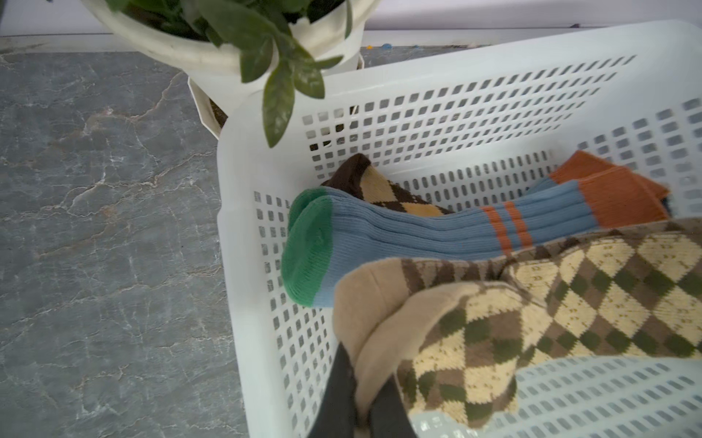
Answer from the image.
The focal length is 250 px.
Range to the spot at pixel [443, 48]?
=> Somewhere near 27.7 cm.
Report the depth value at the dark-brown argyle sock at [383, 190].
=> About 21.8 cm.
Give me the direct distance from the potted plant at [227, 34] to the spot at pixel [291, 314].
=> Approximately 13.7 cm.
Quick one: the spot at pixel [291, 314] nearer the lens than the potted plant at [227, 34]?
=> no
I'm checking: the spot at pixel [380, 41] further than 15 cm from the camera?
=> yes
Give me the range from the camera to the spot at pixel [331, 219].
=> I'd say 16.4 cm.
